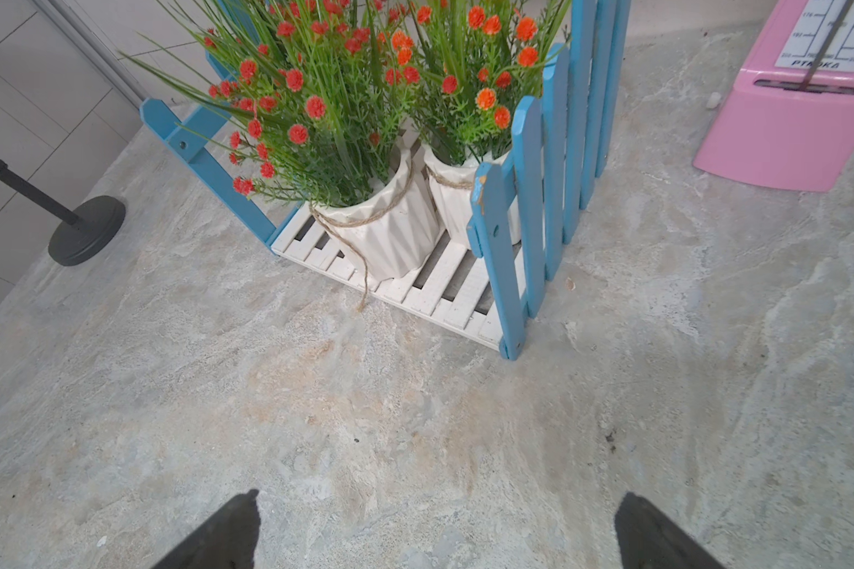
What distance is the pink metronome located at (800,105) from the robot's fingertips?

About 0.339 m

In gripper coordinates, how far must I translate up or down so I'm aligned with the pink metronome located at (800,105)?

Up 0.084 m

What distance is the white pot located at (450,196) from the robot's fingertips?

About 0.219 m

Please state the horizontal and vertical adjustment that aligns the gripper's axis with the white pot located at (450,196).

Right 0.006 m / up 0.026 m

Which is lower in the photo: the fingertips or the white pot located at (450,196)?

The fingertips

